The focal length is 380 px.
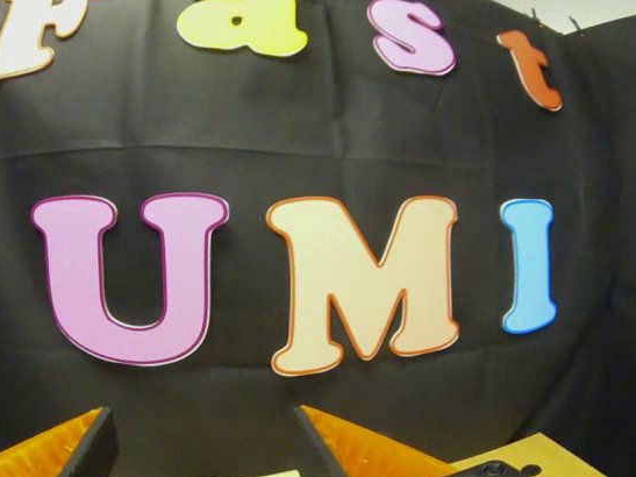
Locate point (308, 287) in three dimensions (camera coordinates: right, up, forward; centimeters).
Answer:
(-1.2, -8.0, 53.3)

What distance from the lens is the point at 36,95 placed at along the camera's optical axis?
40.6 centimetres

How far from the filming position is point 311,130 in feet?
1.767

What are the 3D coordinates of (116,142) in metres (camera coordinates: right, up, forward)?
(-0.270, 0.158, 0.447)

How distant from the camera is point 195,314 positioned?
48.0cm

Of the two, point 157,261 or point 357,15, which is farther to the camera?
point 357,15

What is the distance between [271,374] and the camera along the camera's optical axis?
1.710 ft

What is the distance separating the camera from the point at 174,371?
0.479m

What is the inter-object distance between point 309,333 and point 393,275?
6.47 inches

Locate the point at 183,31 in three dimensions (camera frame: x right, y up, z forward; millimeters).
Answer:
(-182, 376, 479)

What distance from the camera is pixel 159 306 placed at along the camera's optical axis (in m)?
0.467

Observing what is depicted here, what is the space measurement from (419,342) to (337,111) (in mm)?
438

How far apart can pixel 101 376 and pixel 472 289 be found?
637 mm

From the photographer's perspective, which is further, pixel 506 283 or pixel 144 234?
pixel 506 283

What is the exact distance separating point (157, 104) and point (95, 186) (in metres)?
0.163

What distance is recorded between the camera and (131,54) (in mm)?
452

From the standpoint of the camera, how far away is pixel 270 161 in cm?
51.6

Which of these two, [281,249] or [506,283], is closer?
[281,249]

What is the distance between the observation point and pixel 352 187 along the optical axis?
1.831 feet

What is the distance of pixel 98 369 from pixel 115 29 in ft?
2.022

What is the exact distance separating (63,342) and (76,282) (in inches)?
4.46
